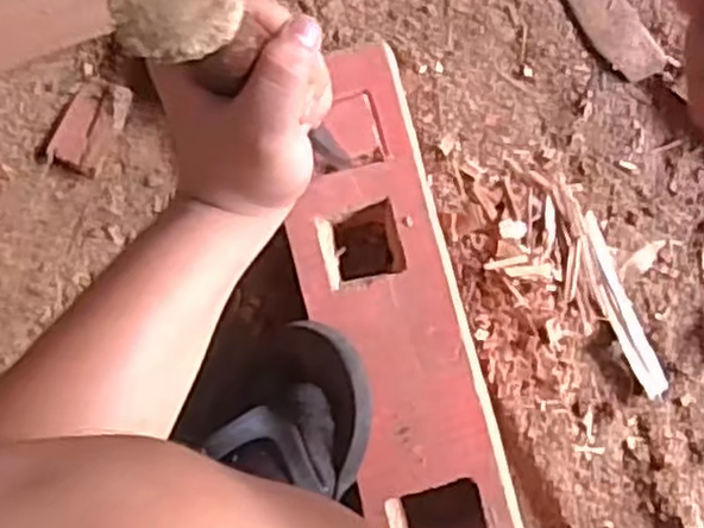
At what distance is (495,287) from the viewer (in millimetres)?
579

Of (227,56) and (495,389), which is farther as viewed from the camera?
(495,389)

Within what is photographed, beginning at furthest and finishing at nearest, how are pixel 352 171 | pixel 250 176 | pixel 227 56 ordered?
pixel 352 171
pixel 250 176
pixel 227 56

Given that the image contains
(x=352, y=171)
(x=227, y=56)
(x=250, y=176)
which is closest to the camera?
(x=227, y=56)

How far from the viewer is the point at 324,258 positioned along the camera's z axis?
0.565 meters

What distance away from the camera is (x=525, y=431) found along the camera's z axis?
591 millimetres

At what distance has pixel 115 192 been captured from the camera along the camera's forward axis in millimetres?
599

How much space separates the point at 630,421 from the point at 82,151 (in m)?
0.431

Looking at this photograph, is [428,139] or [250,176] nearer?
[250,176]

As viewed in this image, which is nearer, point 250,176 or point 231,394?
point 250,176

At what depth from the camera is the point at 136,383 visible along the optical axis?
37.1 centimetres

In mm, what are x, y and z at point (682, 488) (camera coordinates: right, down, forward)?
(244, 166, 589)

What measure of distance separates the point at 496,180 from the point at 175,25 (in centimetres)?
34.1

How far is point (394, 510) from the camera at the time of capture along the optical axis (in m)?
0.570

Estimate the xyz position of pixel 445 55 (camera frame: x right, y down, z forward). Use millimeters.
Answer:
(68, -150, 596)

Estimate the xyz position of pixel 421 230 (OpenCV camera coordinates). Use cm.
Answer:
(4.7, -2.2, 55.0)

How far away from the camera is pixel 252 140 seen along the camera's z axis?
1.154 ft

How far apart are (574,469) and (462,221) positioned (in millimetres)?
199

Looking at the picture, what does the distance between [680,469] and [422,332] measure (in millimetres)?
227

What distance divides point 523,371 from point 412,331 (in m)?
0.096

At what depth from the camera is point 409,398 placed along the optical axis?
0.552 m

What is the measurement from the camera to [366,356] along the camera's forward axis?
55.6 cm

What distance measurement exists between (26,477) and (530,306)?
0.442 meters
